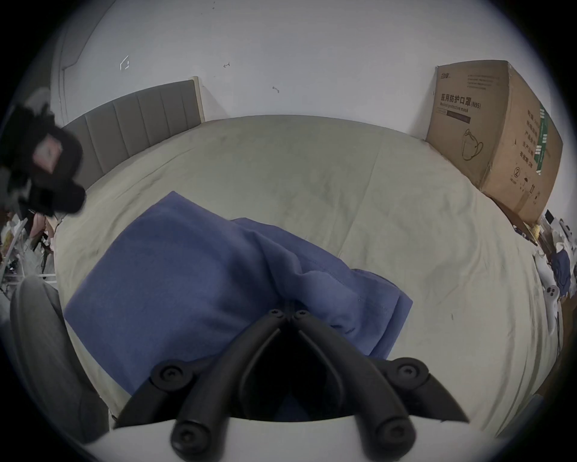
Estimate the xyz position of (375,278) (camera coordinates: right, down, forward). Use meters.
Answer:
(0.067, 0.037, 0.119)

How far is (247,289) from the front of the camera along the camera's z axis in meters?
0.122

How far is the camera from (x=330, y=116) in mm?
827

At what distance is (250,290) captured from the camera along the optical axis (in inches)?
4.78

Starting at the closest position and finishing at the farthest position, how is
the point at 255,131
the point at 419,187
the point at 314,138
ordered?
the point at 419,187 < the point at 314,138 < the point at 255,131

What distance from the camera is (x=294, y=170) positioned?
0.910 feet

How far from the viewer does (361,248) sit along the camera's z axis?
0.159m

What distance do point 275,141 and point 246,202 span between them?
0.895ft

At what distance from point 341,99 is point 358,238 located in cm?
95.9

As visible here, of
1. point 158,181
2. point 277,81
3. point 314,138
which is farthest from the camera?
point 277,81

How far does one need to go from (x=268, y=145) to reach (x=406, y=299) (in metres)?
0.411

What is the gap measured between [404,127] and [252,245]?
1.095 meters

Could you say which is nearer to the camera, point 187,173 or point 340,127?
point 187,173

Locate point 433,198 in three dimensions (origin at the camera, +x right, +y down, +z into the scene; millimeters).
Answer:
(256, -58, 228)

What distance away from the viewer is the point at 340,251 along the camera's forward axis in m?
0.157

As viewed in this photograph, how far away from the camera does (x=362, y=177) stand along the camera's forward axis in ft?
0.859

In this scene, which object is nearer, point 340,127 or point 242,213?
point 242,213

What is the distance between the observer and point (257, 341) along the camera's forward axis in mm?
66

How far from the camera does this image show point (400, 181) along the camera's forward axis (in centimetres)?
26.1

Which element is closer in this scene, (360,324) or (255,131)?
(360,324)

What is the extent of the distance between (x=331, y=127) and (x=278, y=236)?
61.6 centimetres

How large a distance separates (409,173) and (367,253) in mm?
273

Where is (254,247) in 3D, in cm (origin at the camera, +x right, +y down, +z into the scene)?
(-2.6, 1.2, 13.2)
